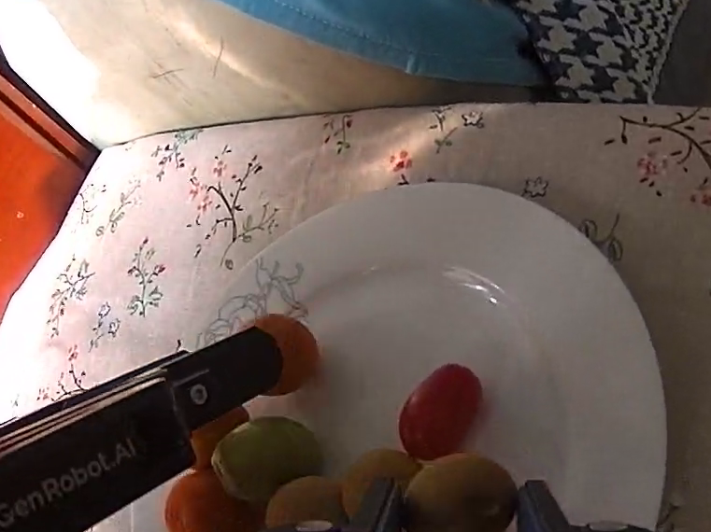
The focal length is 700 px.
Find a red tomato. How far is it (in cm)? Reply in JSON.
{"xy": [434, 423], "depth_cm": 20.3}
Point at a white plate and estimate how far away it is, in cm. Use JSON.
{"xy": [408, 280], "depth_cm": 25.1}
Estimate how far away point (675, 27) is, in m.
0.482
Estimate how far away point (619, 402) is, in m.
0.188
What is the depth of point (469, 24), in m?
0.271
